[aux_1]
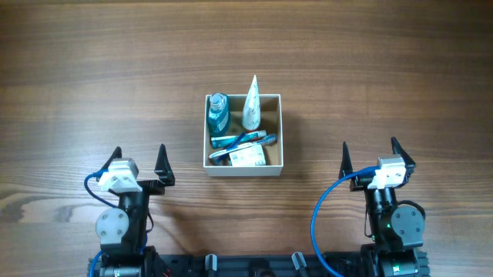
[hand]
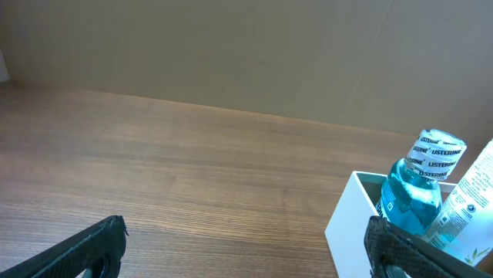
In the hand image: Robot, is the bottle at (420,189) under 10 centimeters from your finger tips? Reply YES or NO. NO
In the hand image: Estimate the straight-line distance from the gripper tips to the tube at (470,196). 25.4 centimeters
